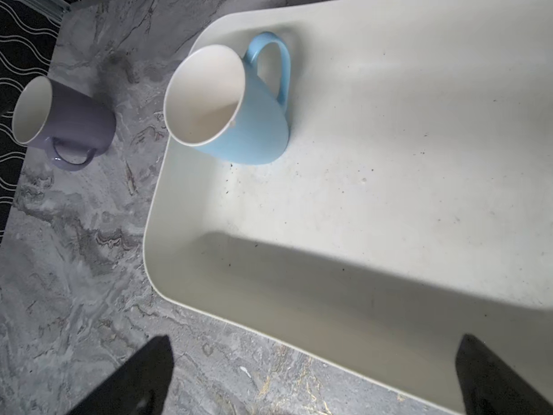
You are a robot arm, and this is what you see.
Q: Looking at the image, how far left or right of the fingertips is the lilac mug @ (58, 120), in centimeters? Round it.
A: left by 32
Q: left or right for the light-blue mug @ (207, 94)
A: left
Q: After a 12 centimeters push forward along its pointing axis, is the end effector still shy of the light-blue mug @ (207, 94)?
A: Yep
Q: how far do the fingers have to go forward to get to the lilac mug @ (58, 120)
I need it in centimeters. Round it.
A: 31
